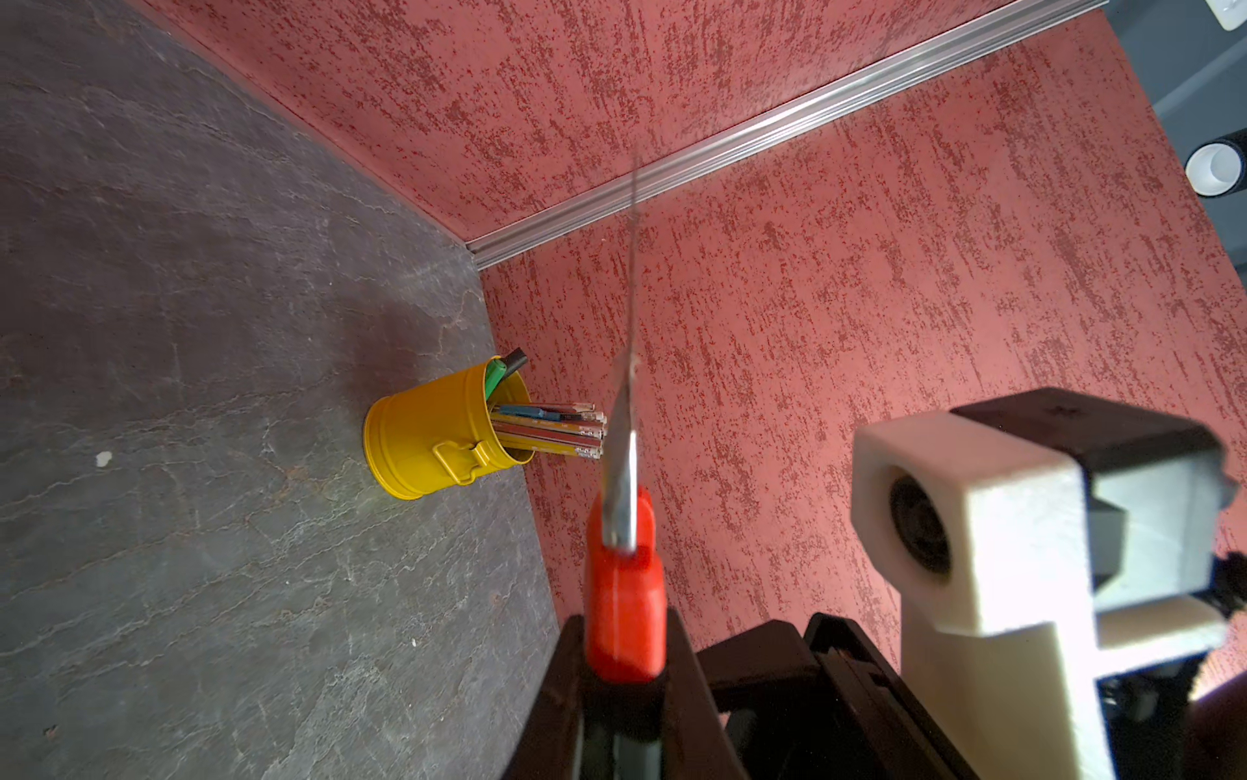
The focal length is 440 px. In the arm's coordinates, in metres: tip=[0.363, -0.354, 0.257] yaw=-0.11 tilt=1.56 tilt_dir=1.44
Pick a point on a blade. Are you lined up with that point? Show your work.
Blade: pixel (621, 434)
Where the gripper would land if it went straight down: (614, 641)
Error right in the picture: about -0.047 m
Error up in the picture: about -0.002 m
Picture right, in the arm's axes = (cos(yaw), sin(yaw)) = (cos(-0.11), sin(-0.11)) = (0.994, -0.110)
Picture up, in the arm's axes = (-sin(yaw), cos(yaw)) = (0.110, 0.994)
Move = error right * picture right + error up * picture up = -0.047 * (0.994, -0.110) + (-0.002) * (0.110, 0.994) = (-0.047, 0.003) m
Goal = tip + move = (0.363, -0.354) + (-0.047, 0.003) = (0.316, -0.351) m
Distance to move = sqrt((-0.047)^2 + 0.003^2) = 0.047 m
Lined up (within 0.02 m)? 0.047 >= 0.02, so no
